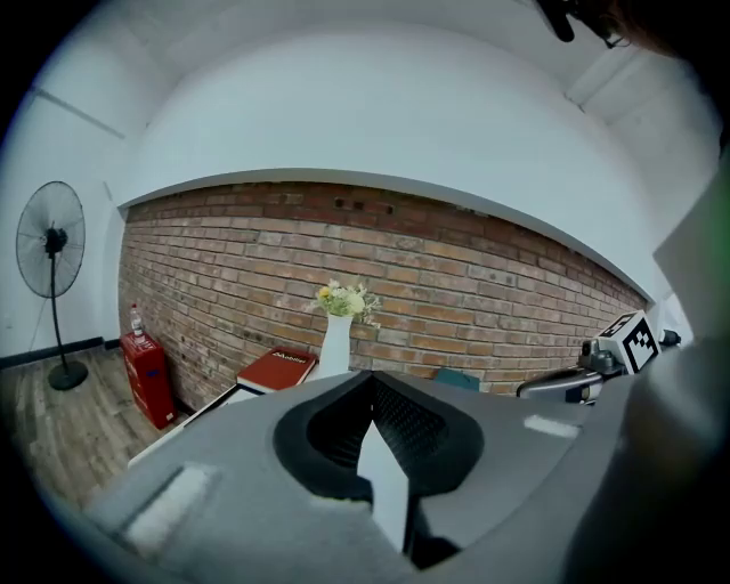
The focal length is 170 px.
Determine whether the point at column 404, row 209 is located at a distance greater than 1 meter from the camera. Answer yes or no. No
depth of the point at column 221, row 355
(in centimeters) About 65.5 centimeters
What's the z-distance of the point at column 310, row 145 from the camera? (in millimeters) About 475 millimeters
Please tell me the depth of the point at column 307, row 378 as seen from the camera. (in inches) About 20.1 inches
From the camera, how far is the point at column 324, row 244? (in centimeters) About 62.4 centimeters
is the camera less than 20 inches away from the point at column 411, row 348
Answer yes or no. No
